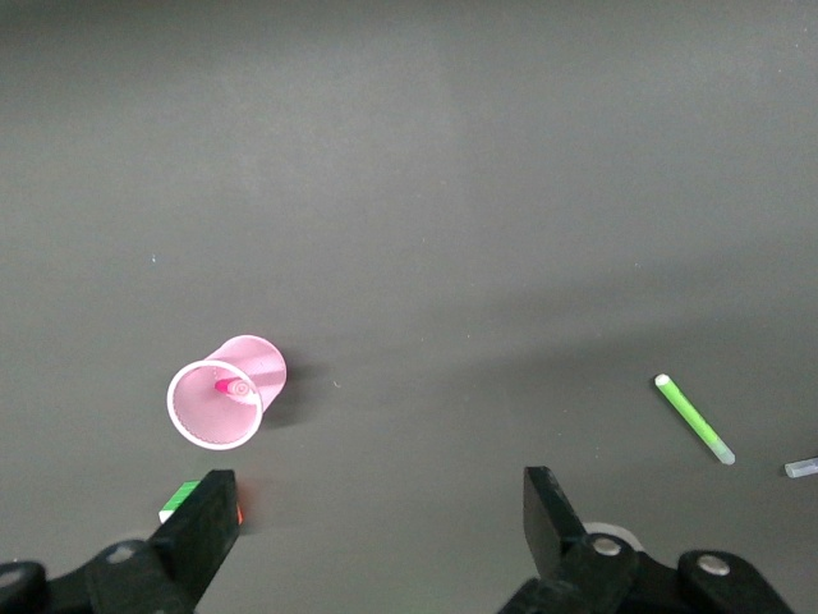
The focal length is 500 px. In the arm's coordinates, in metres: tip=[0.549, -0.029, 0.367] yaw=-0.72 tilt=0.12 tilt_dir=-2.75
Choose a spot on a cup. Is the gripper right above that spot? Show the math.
Cup: at (249, 365)
Going straight down, the gripper lands at: (421, 302)
Gap right in the picture ~ -0.167 m
Gap up in the picture ~ -0.048 m
Picture right, in the arm's axes = (cos(yaw), sin(yaw)) = (cos(-0.72), sin(-0.72)) = (0.752, -0.659)
Picture up, in the arm's axes = (-sin(yaw), cos(yaw)) = (0.659, 0.752)
Move = gap right * picture right + gap up * picture up = -0.167 * (0.752, -0.659) + (-0.048) * (0.659, 0.752) = (-0.157, 0.074) m
Target = tip + move = (0.549, -0.029) + (-0.157, 0.074) = (0.392, 0.045) m
Length of the move = sqrt((-0.157)**2 + 0.074**2) = 0.174 m
Lined up (within 0.02 m)? 0.174 >= 0.02, so no
